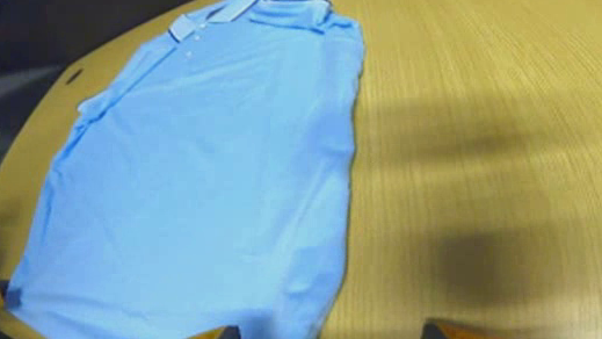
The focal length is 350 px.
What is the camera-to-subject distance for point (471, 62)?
23.6 centimetres

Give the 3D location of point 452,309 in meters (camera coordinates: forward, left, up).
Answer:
(0.148, -0.074, -0.076)

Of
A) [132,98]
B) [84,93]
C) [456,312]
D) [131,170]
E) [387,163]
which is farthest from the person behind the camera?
[84,93]

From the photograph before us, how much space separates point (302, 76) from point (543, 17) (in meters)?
0.243

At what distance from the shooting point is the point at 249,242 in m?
0.215

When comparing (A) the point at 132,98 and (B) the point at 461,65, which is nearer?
(B) the point at 461,65

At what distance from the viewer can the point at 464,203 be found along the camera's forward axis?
0.581 feet

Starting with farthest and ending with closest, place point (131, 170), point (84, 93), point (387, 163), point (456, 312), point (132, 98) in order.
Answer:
point (84, 93), point (132, 98), point (131, 170), point (387, 163), point (456, 312)

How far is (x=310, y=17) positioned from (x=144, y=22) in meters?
0.540

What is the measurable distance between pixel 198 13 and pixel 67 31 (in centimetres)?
37.2

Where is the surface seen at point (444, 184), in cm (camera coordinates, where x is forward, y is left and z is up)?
(18.9, -8.2, -0.8)

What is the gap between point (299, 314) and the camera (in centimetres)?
17.4

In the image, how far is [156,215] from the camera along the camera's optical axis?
263mm

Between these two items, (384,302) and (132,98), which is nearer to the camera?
(384,302)

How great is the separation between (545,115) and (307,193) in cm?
17.0

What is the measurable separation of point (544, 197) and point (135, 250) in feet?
0.950

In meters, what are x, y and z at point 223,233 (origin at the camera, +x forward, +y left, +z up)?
(0.227, 0.052, -0.047)

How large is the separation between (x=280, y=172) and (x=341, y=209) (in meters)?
0.057

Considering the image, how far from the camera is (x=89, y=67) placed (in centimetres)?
65.5

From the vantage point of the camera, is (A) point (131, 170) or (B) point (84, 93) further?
(B) point (84, 93)

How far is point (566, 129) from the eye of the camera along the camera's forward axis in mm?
173

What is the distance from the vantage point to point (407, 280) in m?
0.166

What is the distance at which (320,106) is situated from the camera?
10.25 inches
